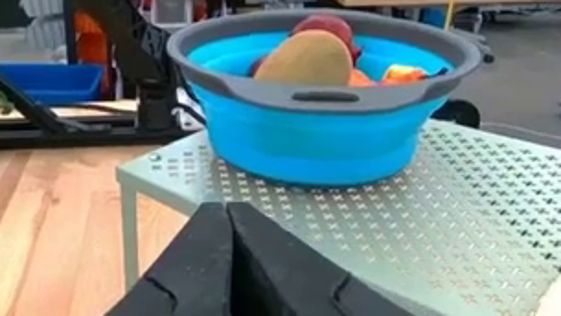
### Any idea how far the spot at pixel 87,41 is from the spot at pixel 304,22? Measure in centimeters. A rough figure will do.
254

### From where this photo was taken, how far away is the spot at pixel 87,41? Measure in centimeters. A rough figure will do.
276

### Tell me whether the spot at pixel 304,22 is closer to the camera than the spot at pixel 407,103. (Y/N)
N

